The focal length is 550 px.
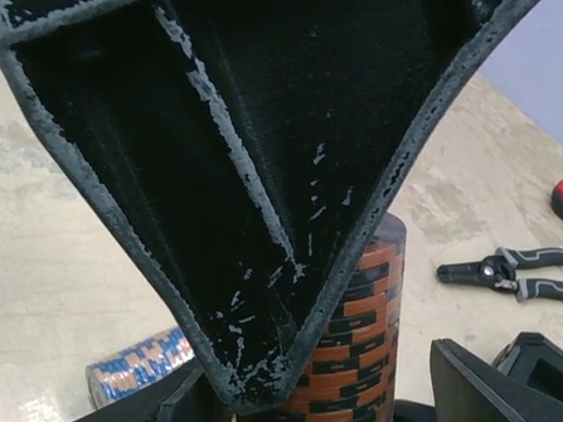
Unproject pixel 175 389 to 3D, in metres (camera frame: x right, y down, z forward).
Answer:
(-0.019, 0.032, 0.100)

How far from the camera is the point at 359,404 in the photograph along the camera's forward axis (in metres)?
0.12

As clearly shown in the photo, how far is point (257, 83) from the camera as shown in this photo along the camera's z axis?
0.272ft

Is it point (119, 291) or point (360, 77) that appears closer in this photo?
point (360, 77)

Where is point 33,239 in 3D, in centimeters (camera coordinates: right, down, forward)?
(-17.0, 2.0, 39.9)

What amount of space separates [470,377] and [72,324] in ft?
1.02

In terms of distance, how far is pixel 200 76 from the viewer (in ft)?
0.26

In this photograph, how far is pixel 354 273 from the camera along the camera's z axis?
0.11 meters

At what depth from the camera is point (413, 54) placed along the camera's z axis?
8.0 centimetres

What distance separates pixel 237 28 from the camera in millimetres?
80

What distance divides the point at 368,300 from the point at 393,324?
0.01 metres

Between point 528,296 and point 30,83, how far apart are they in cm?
46.5

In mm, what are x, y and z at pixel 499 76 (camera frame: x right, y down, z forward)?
(301, -186, 725)

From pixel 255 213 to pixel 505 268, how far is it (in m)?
0.44

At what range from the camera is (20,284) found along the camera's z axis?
37.3 centimetres

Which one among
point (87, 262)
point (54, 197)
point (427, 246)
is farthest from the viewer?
point (427, 246)

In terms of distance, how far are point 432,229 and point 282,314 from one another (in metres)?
0.42

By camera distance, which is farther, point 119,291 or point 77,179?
point 119,291

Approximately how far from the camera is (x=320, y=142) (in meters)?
0.09

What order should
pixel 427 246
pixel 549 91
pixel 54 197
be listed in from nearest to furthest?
pixel 54 197 → pixel 427 246 → pixel 549 91

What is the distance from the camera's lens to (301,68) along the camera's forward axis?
82 mm

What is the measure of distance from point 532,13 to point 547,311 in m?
0.41

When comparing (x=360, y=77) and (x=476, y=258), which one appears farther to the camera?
(x=476, y=258)
